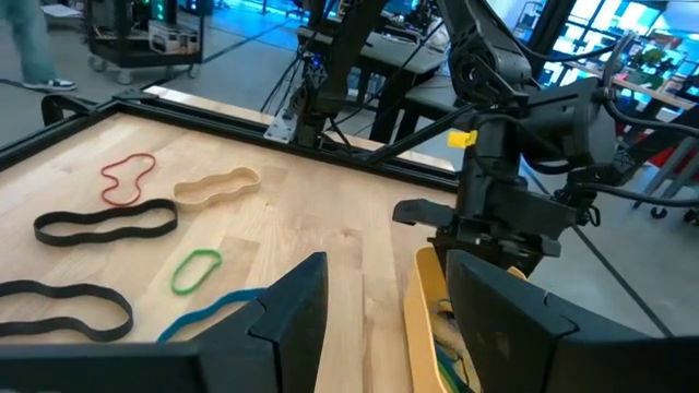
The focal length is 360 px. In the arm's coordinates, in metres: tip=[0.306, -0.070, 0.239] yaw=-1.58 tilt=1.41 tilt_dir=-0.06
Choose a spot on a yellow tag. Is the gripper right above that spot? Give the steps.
Yellow tag: pixel (460, 140)
Where the gripper would land: below the image
Offset right in the image ≈ 0.115 m
Offset up in the image ≈ 0.269 m
Image right, in the arm's axes = (cos(yaw), sin(yaw)) = (cos(-1.58), sin(-1.58)) = (-0.009, -1.000)
Image up, in the arm's axes = (-sin(yaw), cos(yaw)) = (1.000, -0.009)
Move = offset right × image right + offset up × image up = 0.115 × (-0.009, -1.000) + 0.269 × (1.000, -0.009) = (0.268, -0.117) m
Target = tip + move = (0.306, -0.070) + (0.268, -0.117) = (0.574, -0.187) m
Length of the move = √(0.268² + (-0.117)²) = 0.292 m
Lined up (within 0.02 m)? 0.292 ≥ 0.02, so no
